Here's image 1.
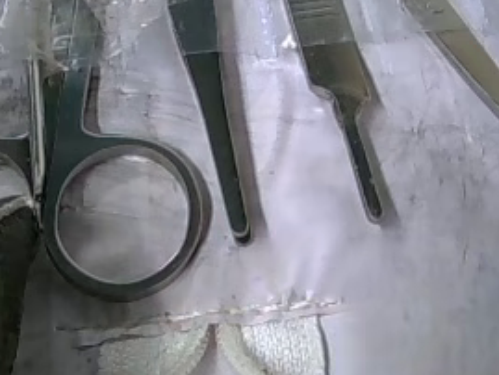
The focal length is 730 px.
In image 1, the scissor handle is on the left.
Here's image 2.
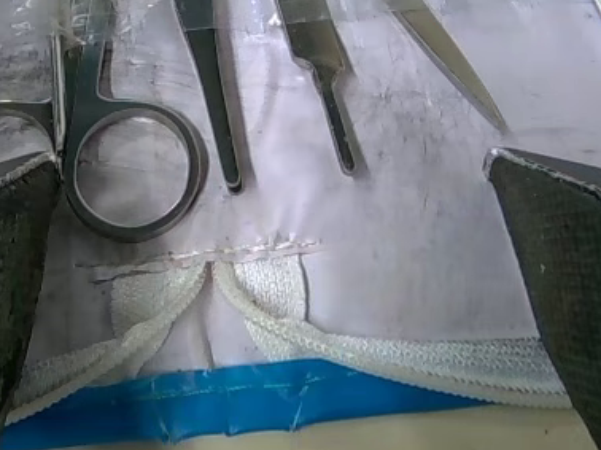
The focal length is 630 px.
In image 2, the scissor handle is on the left.
